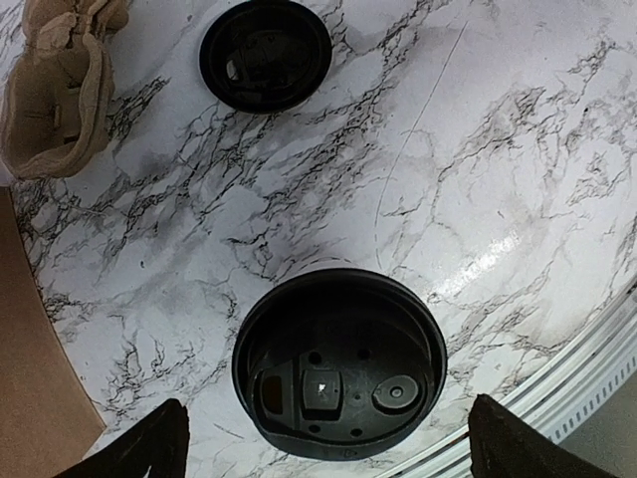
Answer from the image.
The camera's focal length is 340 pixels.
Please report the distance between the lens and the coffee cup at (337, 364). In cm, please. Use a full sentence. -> The distance from the camera to the coffee cup at (337, 364) is 11.4 centimetres.
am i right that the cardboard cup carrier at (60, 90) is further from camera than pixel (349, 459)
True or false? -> True.
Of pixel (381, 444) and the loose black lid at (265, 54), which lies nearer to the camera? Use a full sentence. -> Of pixel (381, 444) and the loose black lid at (265, 54), the one in front from the camera's view is pixel (381, 444).
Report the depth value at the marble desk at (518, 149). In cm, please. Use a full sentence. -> The image puts the marble desk at (518, 149) at a depth of 23.0 centimetres.
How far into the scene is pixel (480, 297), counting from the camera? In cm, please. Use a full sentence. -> Pixel (480, 297) appears at a camera distance of 24.3 centimetres.
